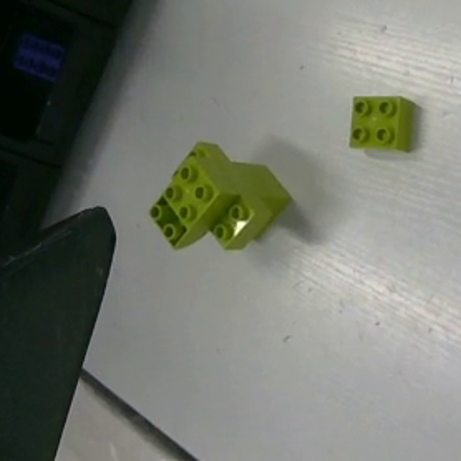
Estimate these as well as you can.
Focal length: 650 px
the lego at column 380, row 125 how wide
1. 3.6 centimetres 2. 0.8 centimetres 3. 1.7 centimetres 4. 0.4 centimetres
1.
